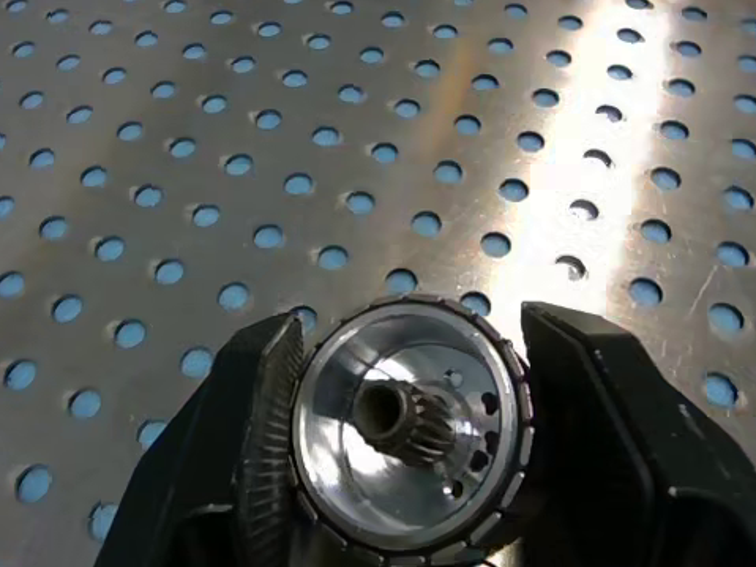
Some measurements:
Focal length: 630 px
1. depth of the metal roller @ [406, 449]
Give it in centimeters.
8.8 cm, roughly.
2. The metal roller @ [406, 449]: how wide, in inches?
My estimate is 1.4 in.
